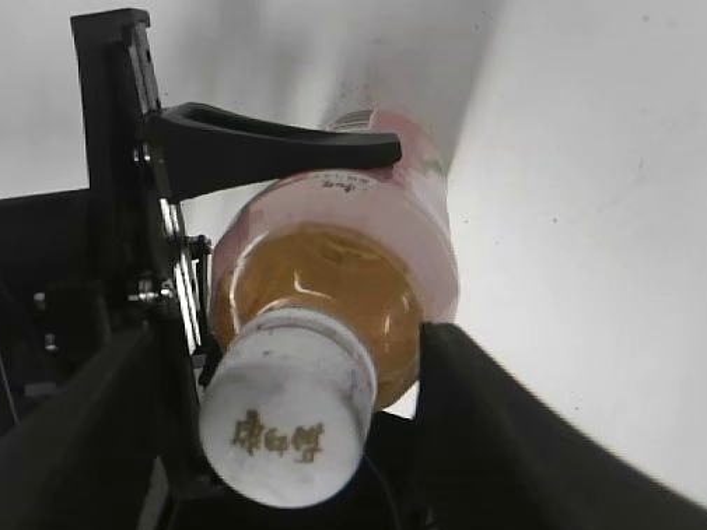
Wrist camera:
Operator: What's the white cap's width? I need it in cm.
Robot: 2.7
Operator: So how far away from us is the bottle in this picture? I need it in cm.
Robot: 14.3
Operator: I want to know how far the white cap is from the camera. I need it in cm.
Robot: 11.0
